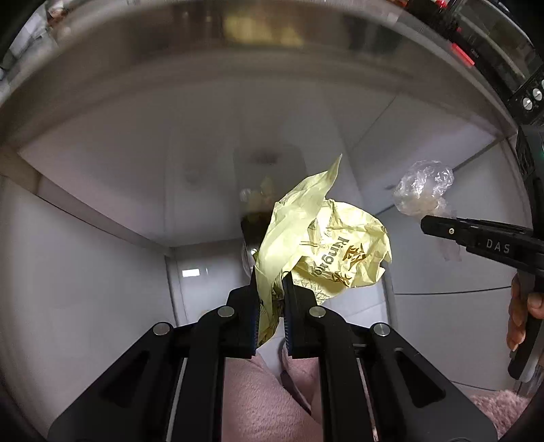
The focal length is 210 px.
<question>I need the actual distance from the spot at pixel (x=427, y=103) to the spot at pixel (x=179, y=291), not the on-screen one. Measure in cm. Number only.</question>
<answer>88.6</answer>
<question>Is the distance from the camera to the spot at pixel (x=120, y=296) greater than the distance to the spot at pixel (x=423, y=191)? Answer yes or no.</question>
<answer>Yes.</answer>
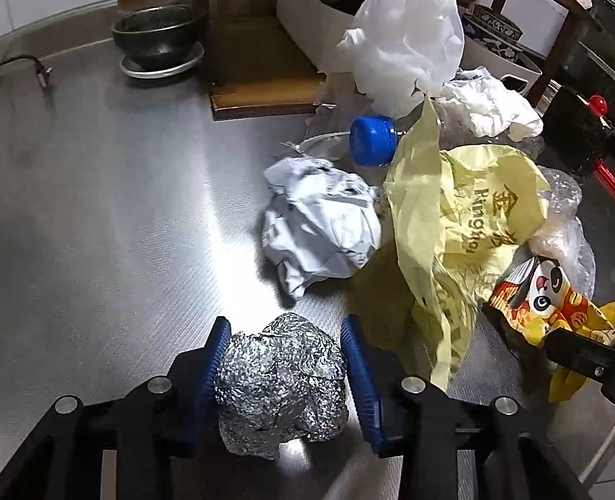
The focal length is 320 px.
<question>I need the actual distance from the spot at pixel (x=239, y=486) to the spot at pixel (x=340, y=316), not the on-screen one. Measure in cm. Number only.</question>
<answer>9.0</answer>
<question>Is the distance from the camera to the spot at pixel (x=344, y=369) greater than the distance to the spot at pixel (x=250, y=171)? Answer yes or no.</question>
<answer>No.</answer>
